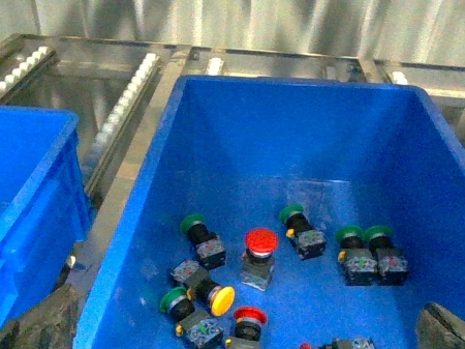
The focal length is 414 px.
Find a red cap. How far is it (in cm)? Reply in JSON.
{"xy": [260, 240], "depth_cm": 52.0}
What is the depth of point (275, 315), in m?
0.492
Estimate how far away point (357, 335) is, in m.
0.470
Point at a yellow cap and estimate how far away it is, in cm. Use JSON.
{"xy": [222, 298], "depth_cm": 47.0}
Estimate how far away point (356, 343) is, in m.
0.420
